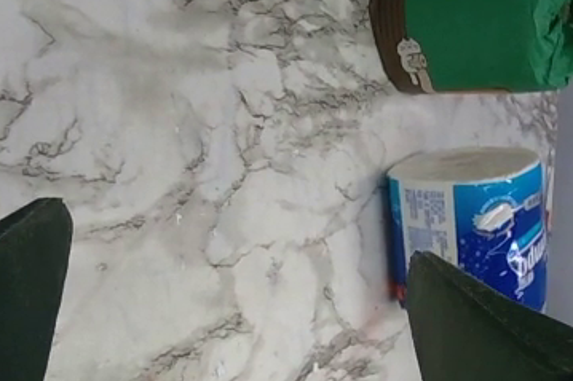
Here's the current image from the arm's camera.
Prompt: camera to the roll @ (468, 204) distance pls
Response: 41.5 cm.

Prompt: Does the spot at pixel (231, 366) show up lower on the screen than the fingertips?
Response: Yes.

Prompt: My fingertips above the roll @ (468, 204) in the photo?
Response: No.

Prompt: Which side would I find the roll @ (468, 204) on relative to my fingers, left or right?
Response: Right.

